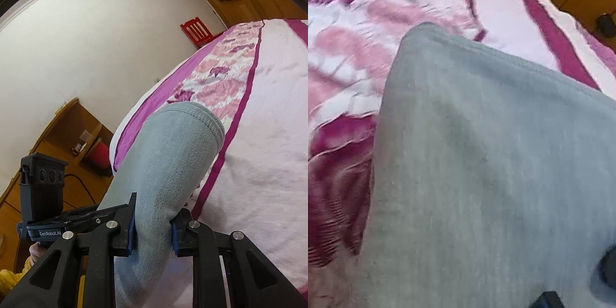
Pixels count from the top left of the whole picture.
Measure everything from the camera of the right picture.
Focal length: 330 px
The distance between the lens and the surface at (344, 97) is 23.0cm.
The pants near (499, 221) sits 11.7cm from the camera.
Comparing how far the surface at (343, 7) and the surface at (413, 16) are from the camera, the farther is the surface at (413, 16).
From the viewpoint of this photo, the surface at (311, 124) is 20.1cm away.
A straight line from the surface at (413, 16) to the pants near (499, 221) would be 31.9cm long.
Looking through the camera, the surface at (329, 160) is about 19.6cm away.
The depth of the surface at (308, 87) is 21.4cm.
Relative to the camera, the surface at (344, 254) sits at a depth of 17.1cm.
